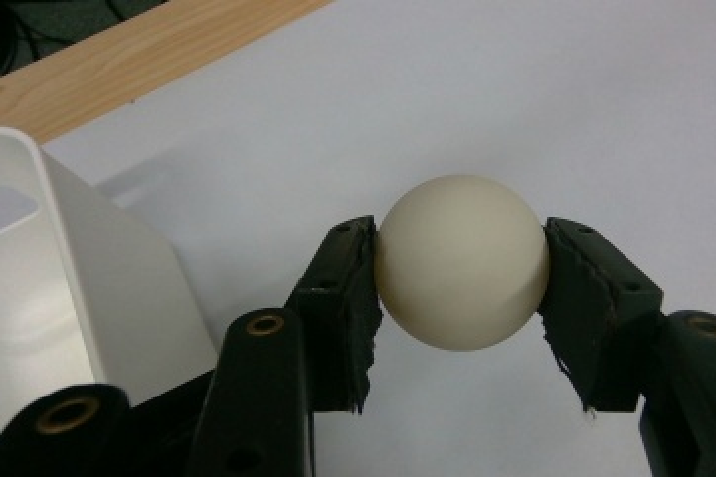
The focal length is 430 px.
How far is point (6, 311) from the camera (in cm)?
20.8
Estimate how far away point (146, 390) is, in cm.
13.1
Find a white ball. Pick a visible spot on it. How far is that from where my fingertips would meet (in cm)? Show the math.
Where the fingertips would meet: pixel (456, 267), depth ≈ 11.4 cm
White ball: pixel (462, 249), depth ≈ 8.9 cm
Forward = object depth - fingertip depth = 8.9 - 11.4 = -2.5 cm
Right of the fingertips ≈ -0.1 cm
Down from the fingertips ≈ -0.5 cm
Distance = sqrt(forward^2 + right^2 + down^2) = sqrt((-2.5)^2 + (-0.1)^2 + (-0.5)^2) = 2.6 cm
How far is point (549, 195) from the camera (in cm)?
23.3
